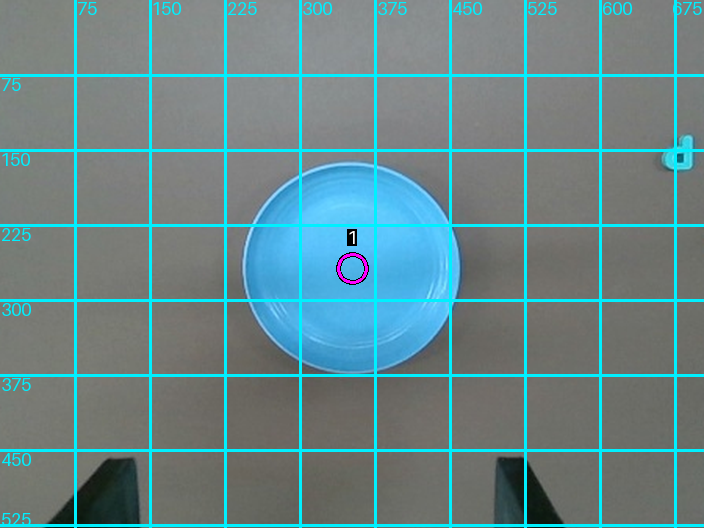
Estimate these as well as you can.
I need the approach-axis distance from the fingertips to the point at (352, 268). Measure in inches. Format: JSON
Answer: {"answer_in": 16}
